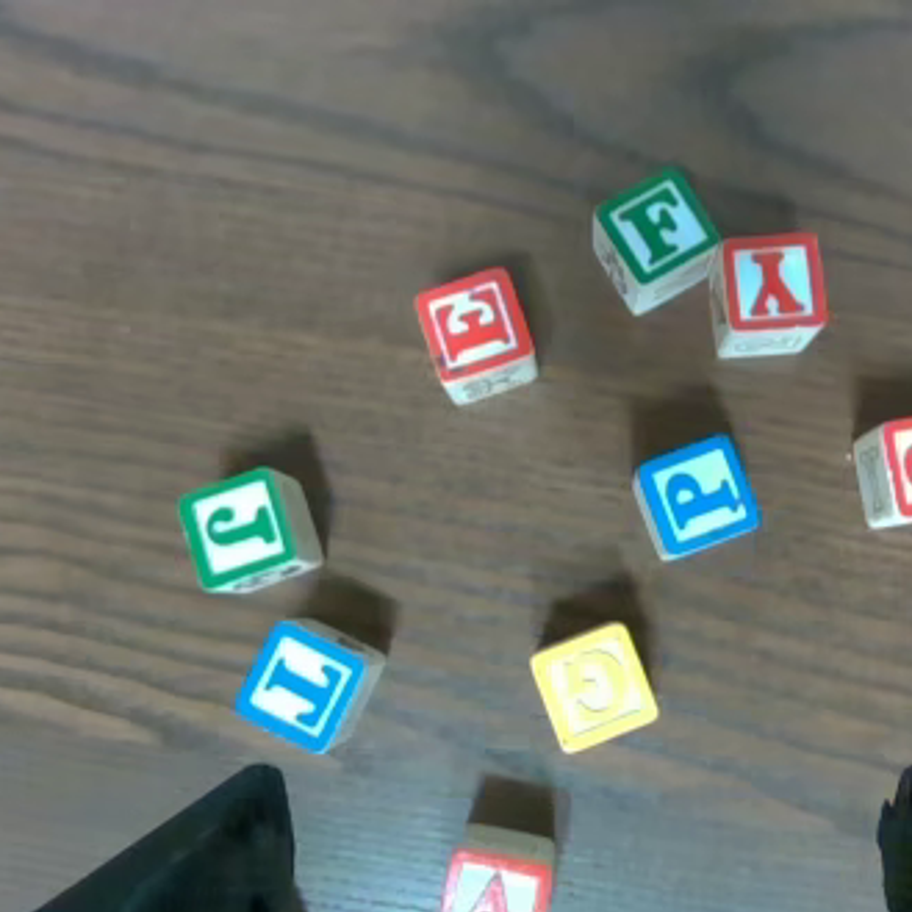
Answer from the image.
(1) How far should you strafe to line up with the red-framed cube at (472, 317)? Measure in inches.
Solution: 1.3 inches to the left
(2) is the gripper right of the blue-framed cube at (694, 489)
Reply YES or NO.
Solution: NO
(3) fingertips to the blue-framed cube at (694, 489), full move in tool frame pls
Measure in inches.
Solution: 1.4 inches to the right, then 1.7 inches down, then 6.8 inches forward
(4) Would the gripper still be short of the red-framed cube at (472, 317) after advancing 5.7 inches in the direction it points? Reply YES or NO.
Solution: YES
